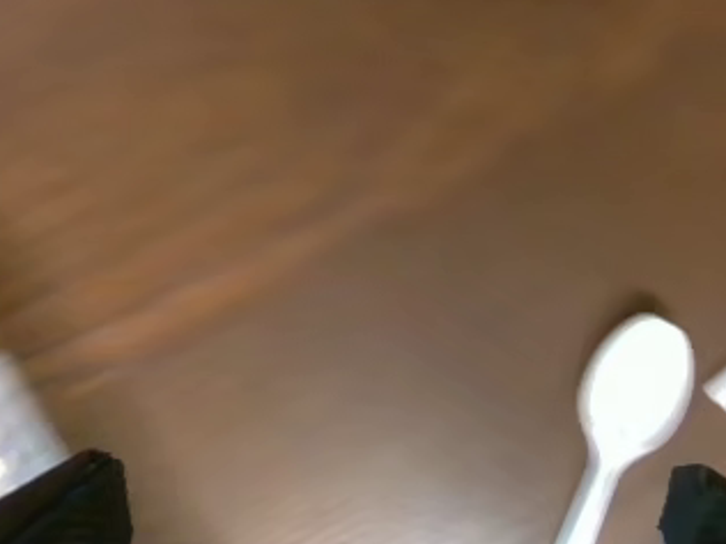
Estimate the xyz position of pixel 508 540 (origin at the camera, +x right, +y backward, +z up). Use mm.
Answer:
(66, -336, -120)

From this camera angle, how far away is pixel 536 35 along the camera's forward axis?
329 millimetres

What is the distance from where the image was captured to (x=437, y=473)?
13.35 inches

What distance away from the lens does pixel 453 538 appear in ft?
1.112

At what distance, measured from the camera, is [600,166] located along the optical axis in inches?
12.90

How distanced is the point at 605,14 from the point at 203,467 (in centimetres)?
27.6

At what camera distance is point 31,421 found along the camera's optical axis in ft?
1.179

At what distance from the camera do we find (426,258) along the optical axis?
33.7cm

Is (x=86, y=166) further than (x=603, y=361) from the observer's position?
Yes

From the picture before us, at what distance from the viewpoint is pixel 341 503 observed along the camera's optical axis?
1.130 feet

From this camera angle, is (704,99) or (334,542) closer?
(704,99)

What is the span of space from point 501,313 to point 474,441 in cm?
5.9

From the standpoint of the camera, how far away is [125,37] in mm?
351

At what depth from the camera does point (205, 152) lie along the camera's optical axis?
1.142 feet

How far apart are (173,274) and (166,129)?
0.068 m

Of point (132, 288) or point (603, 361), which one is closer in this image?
point (603, 361)

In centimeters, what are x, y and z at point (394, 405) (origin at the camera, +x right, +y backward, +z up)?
(1.4, -34.1, -6.0)

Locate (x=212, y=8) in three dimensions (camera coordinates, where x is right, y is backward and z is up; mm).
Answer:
(-70, -346, 124)

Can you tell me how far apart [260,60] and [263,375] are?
145mm

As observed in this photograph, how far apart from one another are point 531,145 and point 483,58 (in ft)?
0.148

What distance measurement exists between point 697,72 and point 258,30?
199 millimetres
